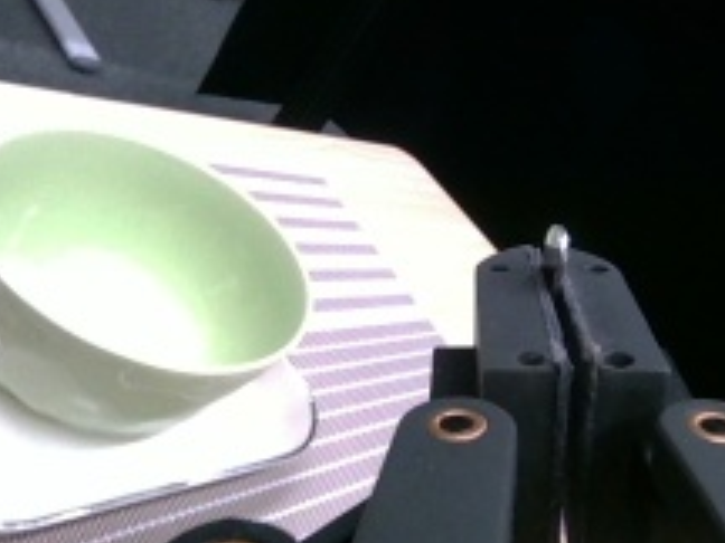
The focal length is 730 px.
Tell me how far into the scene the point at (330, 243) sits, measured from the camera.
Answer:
47.4 centimeters
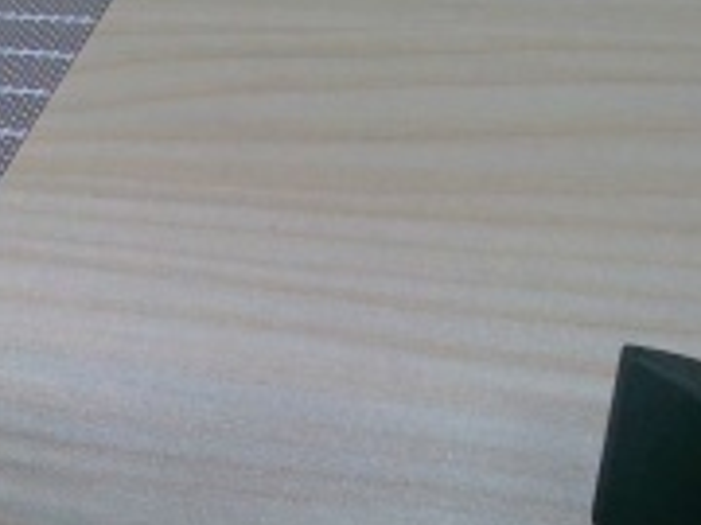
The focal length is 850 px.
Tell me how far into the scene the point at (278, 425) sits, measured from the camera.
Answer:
12.0 centimeters
